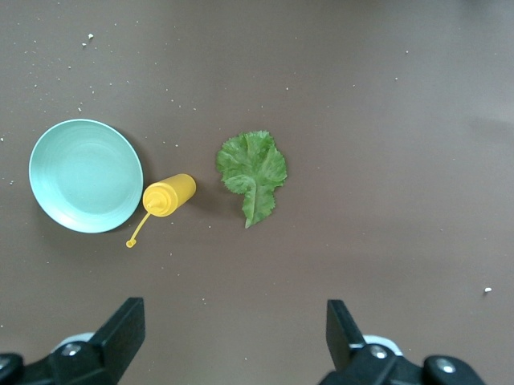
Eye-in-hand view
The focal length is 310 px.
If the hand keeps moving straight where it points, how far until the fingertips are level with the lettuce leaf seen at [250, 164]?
I'd say 39.1 centimeters.
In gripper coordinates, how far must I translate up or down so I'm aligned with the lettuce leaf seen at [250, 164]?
The up/down offset of the lettuce leaf seen at [250, 164] from the tool axis, in the end effector's frame, is 6.7 centimeters up.
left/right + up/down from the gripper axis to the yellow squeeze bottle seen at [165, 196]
It's 11.1 centimeters left and 2.8 centimeters up in the gripper's frame.
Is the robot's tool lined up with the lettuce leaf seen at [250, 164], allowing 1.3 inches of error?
No
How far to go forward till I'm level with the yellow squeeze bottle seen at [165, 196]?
Around 25.2 centimeters forward.
